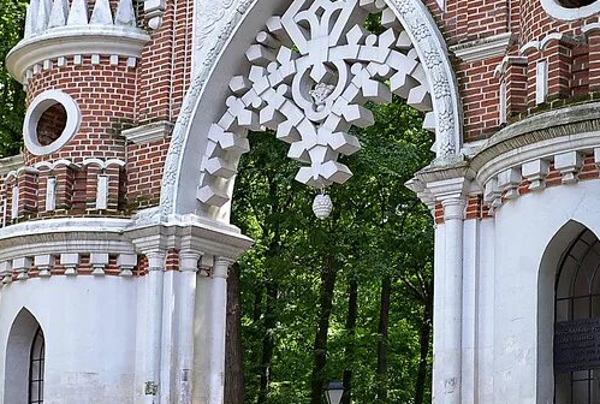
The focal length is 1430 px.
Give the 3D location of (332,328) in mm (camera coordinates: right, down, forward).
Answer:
(767, 2968, 33765)

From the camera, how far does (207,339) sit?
706 inches

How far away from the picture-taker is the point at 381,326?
30.3m

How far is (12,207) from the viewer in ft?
62.2

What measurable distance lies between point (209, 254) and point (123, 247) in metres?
1.07

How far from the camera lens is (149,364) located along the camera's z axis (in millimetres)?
17460

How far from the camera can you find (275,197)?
94.5 feet

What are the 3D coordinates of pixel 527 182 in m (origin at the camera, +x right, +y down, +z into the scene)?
(2.14, -0.19, 13.44)

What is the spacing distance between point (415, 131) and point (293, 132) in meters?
9.79

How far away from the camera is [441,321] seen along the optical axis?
14.4 metres

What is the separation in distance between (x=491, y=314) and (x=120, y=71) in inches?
266

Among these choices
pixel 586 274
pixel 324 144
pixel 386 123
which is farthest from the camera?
pixel 386 123

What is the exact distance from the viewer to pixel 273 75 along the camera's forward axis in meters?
17.4

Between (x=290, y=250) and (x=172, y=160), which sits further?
(x=290, y=250)

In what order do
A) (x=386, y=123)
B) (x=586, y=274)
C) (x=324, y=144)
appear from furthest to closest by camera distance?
1. (x=386, y=123)
2. (x=324, y=144)
3. (x=586, y=274)

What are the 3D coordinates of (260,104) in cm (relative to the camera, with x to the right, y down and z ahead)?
(-48, -120, 1752)

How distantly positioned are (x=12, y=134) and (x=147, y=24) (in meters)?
8.52

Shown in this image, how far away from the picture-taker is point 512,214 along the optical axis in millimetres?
13725

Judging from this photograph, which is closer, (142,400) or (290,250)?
(142,400)

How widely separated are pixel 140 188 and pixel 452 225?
17.1 feet

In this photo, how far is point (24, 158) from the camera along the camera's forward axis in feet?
63.0

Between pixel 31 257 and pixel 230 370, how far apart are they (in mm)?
7072

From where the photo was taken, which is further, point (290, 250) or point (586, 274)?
point (290, 250)
